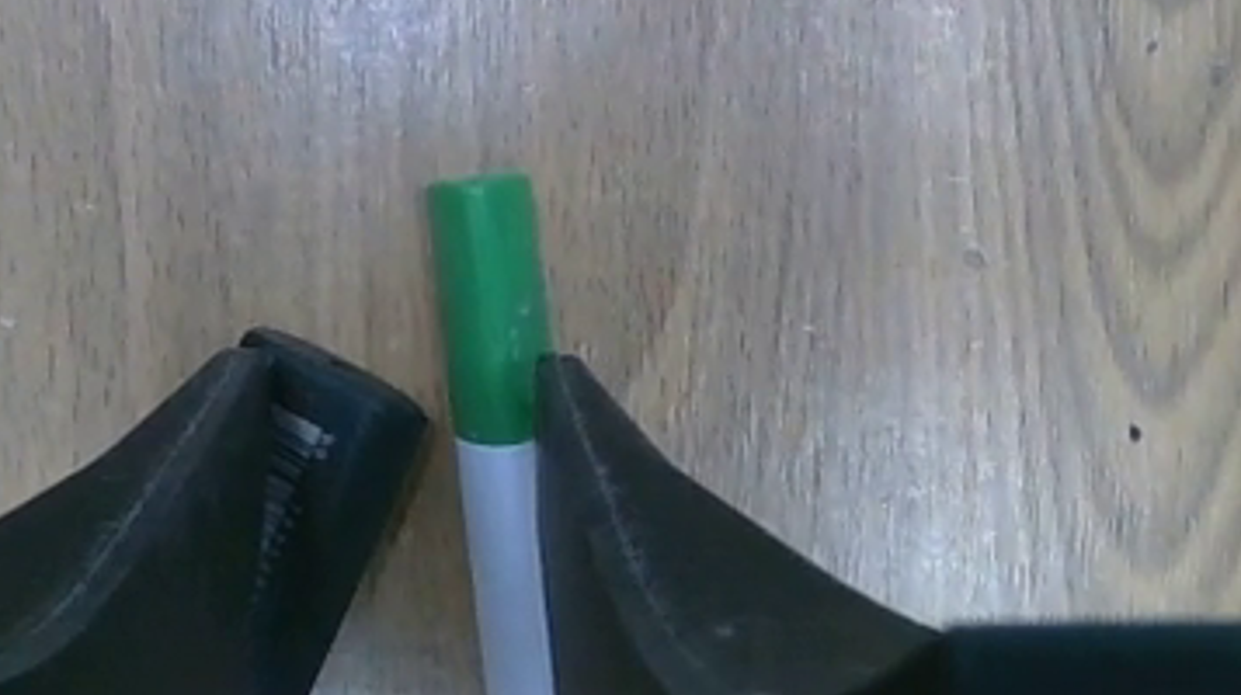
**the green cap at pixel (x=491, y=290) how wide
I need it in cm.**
1.2 centimeters.

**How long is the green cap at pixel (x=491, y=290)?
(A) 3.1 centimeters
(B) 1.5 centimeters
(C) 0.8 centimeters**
A

